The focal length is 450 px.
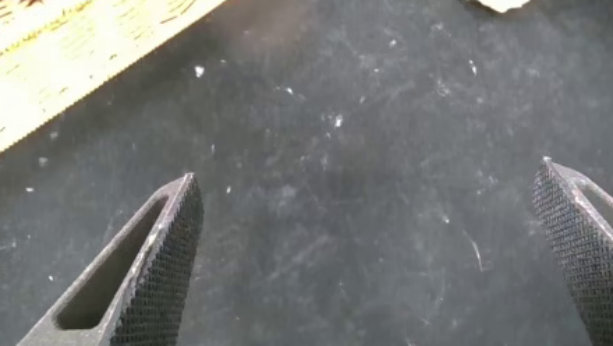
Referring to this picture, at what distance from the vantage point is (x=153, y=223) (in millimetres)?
95

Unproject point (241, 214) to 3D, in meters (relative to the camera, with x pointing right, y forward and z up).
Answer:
(-0.036, 0.255, -0.023)

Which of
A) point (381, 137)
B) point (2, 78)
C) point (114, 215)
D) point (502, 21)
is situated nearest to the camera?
point (2, 78)

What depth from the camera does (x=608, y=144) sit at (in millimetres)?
283

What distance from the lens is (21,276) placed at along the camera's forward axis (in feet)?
0.78

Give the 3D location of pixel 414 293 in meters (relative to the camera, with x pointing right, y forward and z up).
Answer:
(0.060, 0.245, -0.067)

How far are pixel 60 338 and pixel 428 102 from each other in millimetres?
255

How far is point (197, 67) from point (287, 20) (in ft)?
0.22

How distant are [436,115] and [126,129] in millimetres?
188

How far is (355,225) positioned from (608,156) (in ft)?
0.57

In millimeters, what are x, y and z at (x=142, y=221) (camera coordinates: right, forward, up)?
(-34, 95, -10)

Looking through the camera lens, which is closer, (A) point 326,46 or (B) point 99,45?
(B) point 99,45

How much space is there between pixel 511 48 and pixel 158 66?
232 millimetres

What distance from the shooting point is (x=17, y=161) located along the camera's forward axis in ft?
0.85

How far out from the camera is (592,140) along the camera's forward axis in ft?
0.93

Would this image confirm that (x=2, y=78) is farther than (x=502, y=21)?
No

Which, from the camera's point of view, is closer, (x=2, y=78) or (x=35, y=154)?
(x=2, y=78)

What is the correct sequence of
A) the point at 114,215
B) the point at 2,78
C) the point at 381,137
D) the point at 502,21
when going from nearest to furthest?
the point at 2,78 < the point at 114,215 < the point at 381,137 < the point at 502,21

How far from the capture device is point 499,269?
25.2 centimetres

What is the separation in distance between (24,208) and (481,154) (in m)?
0.27

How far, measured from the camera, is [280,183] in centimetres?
26.3

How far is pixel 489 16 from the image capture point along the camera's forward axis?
1.022 feet

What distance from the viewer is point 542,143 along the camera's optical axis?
0.28 meters
